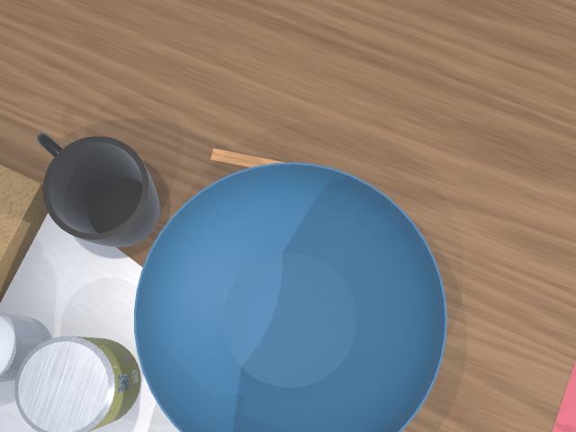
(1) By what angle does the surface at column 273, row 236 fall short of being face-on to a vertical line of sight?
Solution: 33 degrees
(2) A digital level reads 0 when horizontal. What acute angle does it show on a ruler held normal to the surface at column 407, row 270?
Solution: 33 degrees
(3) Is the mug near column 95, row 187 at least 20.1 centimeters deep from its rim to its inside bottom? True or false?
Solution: False
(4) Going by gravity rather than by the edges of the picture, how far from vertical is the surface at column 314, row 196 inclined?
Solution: 35 degrees
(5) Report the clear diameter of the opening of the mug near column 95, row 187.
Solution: 7.3 centimeters
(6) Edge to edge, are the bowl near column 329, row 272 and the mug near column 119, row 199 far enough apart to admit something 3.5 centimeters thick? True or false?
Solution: False
